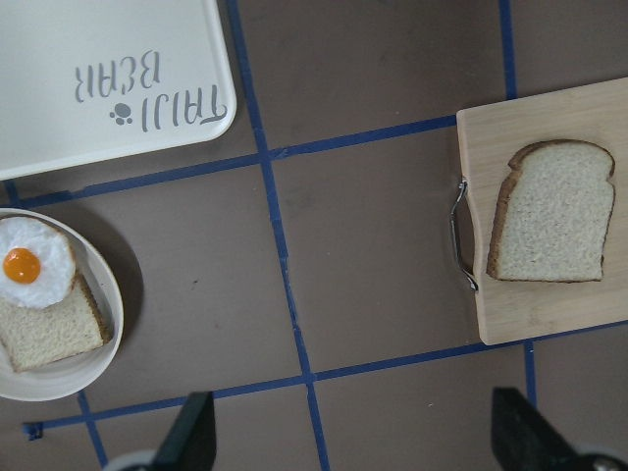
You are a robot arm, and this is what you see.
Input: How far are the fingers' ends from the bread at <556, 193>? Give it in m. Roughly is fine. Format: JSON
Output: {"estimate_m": 0.36}
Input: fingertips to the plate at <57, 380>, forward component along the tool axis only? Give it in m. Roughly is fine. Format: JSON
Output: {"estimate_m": 0.30}
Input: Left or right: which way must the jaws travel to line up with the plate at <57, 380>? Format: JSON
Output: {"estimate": "left"}
